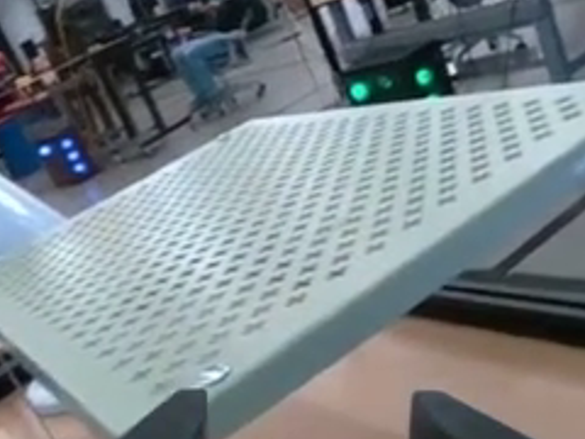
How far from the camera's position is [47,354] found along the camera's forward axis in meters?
0.28

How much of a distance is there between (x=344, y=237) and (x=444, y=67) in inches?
133.48

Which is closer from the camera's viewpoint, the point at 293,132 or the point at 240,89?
the point at 293,132

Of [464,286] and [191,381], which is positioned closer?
[191,381]

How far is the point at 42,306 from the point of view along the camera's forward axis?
339 mm

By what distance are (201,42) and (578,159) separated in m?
4.62

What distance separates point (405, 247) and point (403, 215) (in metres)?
0.03

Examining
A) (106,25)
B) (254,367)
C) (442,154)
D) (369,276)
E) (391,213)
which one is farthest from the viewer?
(106,25)

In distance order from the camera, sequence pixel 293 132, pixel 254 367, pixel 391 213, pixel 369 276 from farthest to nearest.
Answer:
pixel 293 132, pixel 391 213, pixel 369 276, pixel 254 367

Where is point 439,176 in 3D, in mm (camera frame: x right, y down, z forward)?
(52, -15, 288)

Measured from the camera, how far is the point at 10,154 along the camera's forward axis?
183.77 inches

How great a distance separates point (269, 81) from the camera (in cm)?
462.1

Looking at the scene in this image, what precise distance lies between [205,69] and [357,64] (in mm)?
1270

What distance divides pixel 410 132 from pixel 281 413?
211 mm

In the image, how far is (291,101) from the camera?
4243 mm

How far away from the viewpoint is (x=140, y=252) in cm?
35.6

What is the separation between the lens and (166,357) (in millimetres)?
232

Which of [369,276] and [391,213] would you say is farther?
[391,213]

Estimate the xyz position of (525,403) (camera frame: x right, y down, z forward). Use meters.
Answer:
(0.118, 0.094, 0.402)

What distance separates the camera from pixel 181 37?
473.3 cm

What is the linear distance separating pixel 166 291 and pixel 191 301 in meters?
0.02

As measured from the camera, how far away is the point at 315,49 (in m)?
4.46

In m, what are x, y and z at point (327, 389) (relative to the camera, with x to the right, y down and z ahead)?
(0.022, 0.106, 0.492)
